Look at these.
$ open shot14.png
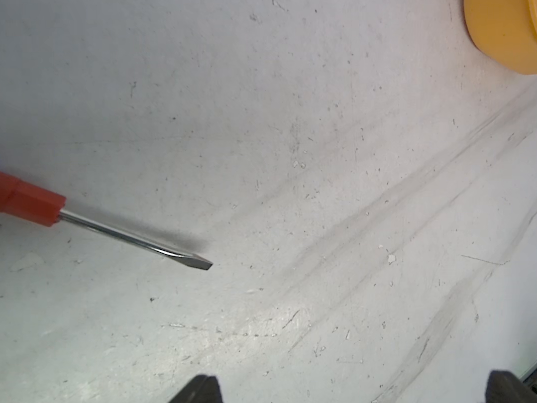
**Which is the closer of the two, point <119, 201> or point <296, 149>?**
Point <119, 201>.

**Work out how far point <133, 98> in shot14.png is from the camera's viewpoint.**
Looks like 0.164 m.

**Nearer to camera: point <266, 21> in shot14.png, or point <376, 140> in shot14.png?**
Point <266, 21> in shot14.png, it seems.

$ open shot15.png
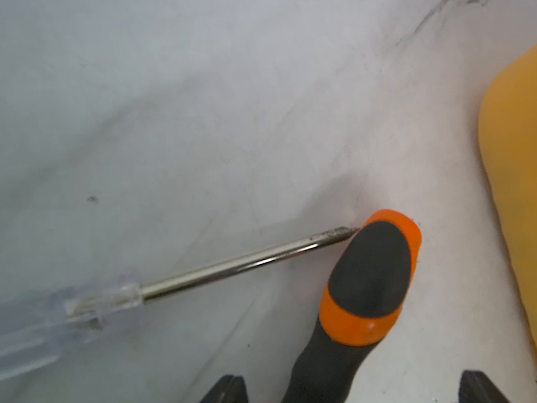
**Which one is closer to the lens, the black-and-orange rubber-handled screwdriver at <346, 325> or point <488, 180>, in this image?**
The black-and-orange rubber-handled screwdriver at <346, 325> is in front.

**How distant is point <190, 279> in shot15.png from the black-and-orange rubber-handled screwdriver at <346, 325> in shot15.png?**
My estimate is 0.048 m.

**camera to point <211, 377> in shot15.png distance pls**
0.106 m or so.

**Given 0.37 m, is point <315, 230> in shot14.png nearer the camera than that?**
Yes.

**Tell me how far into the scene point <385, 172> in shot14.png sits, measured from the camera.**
Maybe 0.236 m.

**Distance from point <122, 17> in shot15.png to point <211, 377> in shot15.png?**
Roughly 0.105 m.

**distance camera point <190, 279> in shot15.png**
About 0.107 m from the camera.

